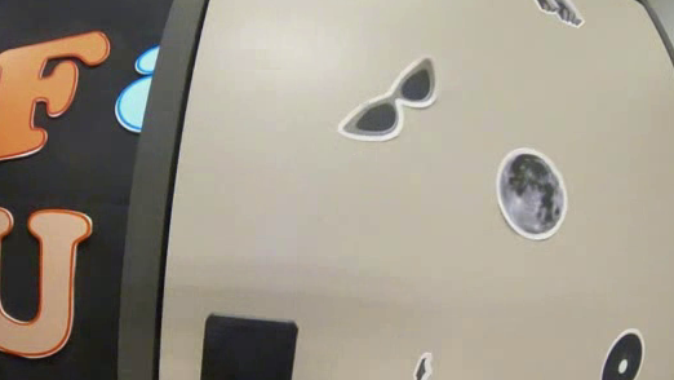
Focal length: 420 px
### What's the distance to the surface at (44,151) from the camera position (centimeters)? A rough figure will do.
66 centimetres

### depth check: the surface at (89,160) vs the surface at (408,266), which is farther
The surface at (89,160)

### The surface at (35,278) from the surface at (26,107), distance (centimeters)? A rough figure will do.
40 centimetres

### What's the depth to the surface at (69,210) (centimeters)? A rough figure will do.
63 centimetres

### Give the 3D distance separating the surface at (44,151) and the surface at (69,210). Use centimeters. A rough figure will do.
16 centimetres

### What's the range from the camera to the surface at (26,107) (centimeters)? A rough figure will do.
68 centimetres

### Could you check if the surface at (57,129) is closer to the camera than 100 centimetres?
Yes

